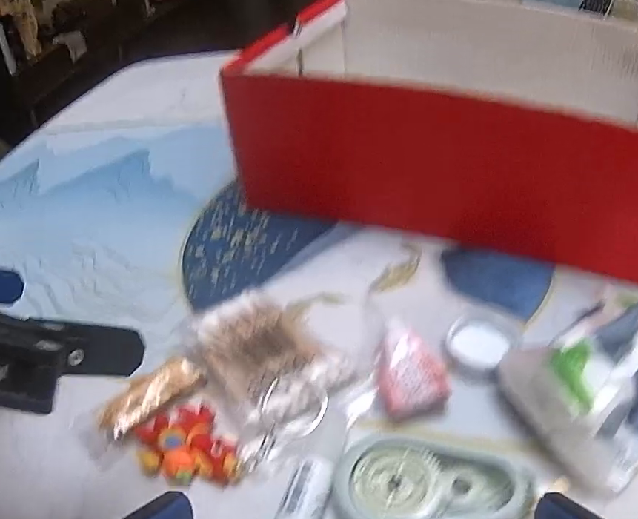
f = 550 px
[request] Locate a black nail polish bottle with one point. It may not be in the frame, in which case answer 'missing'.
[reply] missing
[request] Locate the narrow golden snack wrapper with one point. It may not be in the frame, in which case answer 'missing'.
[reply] (147, 400)
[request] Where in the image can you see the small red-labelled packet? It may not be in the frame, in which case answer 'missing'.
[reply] (411, 374)
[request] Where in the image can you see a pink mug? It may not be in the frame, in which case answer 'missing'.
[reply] missing
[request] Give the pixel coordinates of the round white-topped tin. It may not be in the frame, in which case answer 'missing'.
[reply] (478, 341)
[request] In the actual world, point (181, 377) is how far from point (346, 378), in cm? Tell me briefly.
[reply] About 8.3 centimeters.
